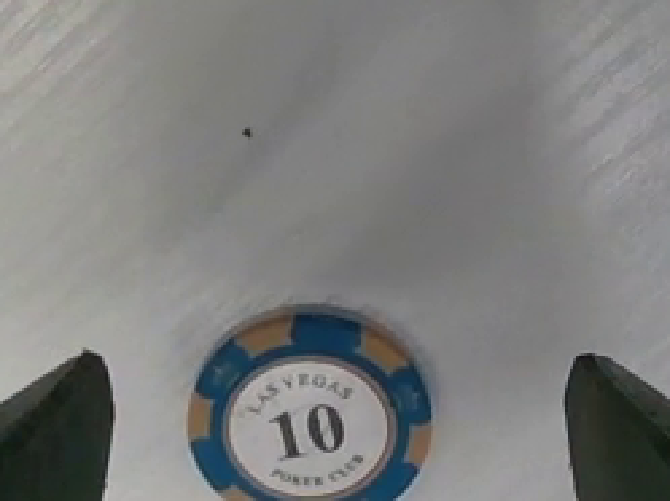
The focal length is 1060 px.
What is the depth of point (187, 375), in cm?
17.1
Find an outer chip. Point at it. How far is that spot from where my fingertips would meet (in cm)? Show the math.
Where the fingertips would meet: pixel (339, 378), depth ≈ 14.9 cm
Outer chip: pixel (308, 416), depth ≈ 17.4 cm
Forward = object depth - fingertip depth = 17.4 - 14.9 = 2.5 cm
Right of the fingertips ≈ -0.6 cm
Down from the fingertips ≈ 1.0 cm
Total distance = √(forward² + right² + down²) = √(2.5² + (-0.6)² + 1.0²) = 2.8 cm
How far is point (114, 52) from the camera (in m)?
0.150
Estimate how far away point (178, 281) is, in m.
0.164
